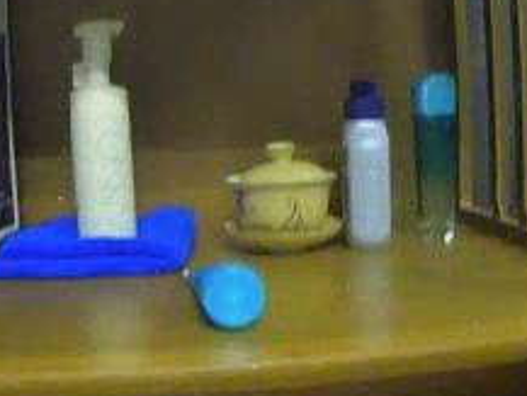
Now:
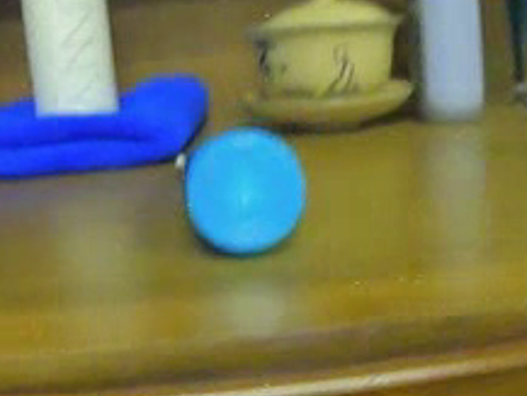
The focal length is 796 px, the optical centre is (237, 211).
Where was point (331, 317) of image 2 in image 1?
[276, 358]
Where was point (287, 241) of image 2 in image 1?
[256, 323]
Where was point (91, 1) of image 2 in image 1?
[121, 156]
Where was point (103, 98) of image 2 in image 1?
[126, 223]
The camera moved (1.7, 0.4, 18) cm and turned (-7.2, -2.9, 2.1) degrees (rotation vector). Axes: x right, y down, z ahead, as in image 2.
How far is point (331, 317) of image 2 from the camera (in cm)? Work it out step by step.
Match in image 1: (276, 358)
Lens distortion: too large to triangulate
Depth by eye ≈ 16.3 cm
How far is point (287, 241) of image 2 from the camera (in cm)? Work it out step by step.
Match in image 1: (256, 323)
Lens distortion: too large to triangulate
Depth by eye ≈ 21.6 cm
